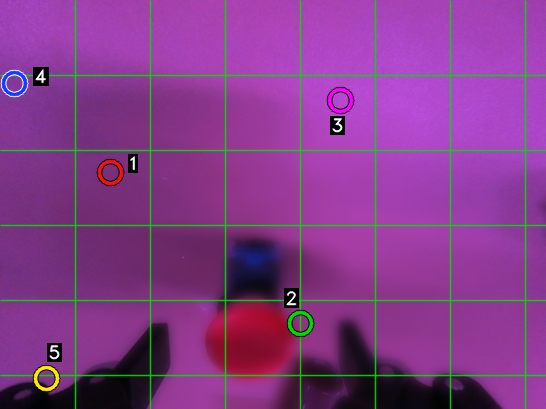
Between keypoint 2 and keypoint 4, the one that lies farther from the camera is keypoint 2.
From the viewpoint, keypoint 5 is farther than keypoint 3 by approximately 49 mm.
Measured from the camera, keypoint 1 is 188 mm away.
